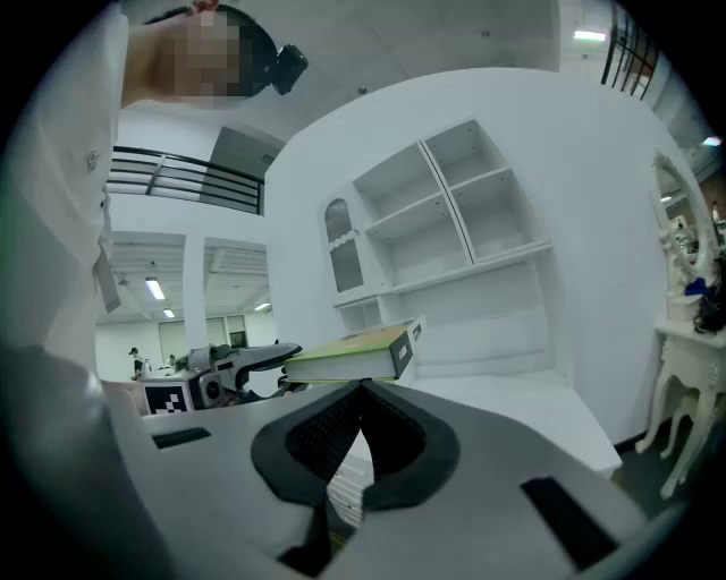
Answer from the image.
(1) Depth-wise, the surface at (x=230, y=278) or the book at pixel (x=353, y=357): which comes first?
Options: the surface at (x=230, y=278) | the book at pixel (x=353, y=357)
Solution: the book at pixel (x=353, y=357)
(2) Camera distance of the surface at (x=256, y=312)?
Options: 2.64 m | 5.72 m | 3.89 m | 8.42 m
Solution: 5.72 m
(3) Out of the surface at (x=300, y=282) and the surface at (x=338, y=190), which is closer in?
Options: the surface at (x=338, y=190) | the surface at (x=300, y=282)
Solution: the surface at (x=338, y=190)
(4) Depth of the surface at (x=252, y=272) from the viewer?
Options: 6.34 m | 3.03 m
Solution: 3.03 m
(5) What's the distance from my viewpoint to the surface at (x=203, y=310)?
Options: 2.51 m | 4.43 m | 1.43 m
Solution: 1.43 m
